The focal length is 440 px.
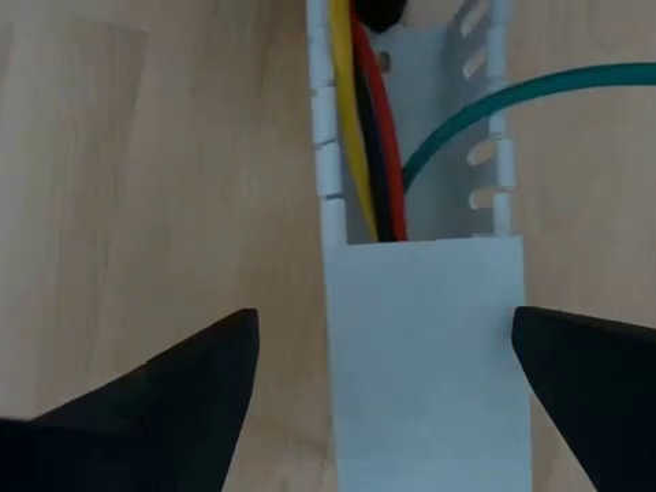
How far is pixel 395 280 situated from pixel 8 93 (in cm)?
13.7

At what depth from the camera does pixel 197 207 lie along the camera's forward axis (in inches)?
5.81

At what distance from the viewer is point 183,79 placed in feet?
0.480

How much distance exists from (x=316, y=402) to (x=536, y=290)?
0.085 metres

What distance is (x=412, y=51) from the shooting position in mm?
146

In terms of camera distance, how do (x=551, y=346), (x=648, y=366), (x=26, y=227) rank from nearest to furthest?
1. (x=648, y=366)
2. (x=551, y=346)
3. (x=26, y=227)

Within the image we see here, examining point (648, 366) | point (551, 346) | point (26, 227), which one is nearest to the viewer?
point (648, 366)

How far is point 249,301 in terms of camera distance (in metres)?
0.148

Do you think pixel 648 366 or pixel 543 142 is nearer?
pixel 648 366

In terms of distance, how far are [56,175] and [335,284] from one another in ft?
0.338

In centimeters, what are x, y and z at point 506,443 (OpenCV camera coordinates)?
(4.4, 4.9, 10.6)

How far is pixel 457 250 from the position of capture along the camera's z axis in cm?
10.3

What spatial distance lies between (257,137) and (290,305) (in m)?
0.057

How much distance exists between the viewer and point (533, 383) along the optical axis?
0.095 m

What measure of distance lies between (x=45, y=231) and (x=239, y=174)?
0.065 metres

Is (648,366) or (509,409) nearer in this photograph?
(648,366)

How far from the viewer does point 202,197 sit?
5.80 inches

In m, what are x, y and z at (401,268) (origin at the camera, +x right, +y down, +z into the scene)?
(0.017, 0.005, 0.104)

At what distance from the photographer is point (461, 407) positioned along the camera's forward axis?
10.6 cm

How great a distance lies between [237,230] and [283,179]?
0.074ft

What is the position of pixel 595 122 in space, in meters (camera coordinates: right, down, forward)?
(0.093, -0.043, 0.149)

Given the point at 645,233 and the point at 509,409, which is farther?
the point at 645,233

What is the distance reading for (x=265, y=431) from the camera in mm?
150
